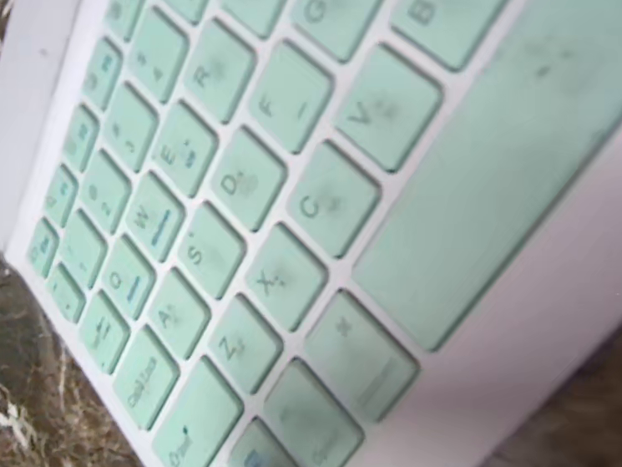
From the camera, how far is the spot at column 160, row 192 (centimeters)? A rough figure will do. 12 centimeters
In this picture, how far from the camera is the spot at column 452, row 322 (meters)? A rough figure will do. 0.09 meters
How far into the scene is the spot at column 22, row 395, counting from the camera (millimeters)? 172 millimeters
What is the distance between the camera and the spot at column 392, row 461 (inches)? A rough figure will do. 4 inches
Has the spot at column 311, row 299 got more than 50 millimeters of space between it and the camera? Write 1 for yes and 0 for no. 1
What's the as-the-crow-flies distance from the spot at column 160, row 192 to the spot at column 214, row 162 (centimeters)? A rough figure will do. 2 centimeters
